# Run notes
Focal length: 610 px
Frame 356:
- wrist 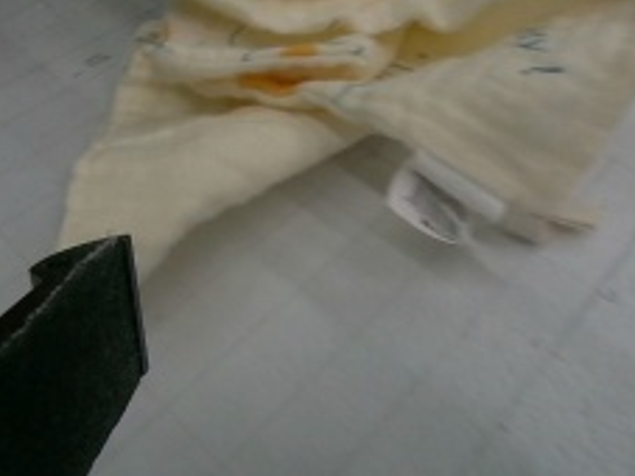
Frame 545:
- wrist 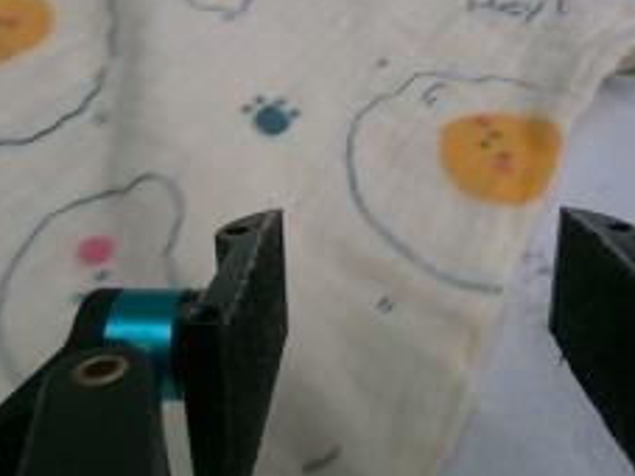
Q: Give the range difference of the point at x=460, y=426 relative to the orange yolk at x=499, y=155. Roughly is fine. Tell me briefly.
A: Approximately -4 centimeters.
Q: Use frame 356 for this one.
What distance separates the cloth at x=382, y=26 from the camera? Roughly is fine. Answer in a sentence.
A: The cloth at x=382, y=26 sits about 18 centimeters away.
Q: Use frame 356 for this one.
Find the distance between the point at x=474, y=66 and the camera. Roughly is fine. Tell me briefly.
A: Roughly 15 centimeters from the viewpoint.
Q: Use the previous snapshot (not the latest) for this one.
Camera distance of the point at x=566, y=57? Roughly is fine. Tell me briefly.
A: 14 centimeters, roughly.
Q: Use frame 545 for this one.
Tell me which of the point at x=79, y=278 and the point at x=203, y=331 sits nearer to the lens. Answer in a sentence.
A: The point at x=203, y=331 is nearer the lens.
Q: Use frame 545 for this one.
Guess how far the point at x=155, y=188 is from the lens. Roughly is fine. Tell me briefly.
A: Depth: 16 centimeters.
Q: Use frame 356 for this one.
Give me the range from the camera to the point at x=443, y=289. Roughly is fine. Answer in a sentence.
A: That's 16 centimeters.
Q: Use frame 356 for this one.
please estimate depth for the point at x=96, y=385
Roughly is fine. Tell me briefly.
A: Estimated at 8 centimeters.
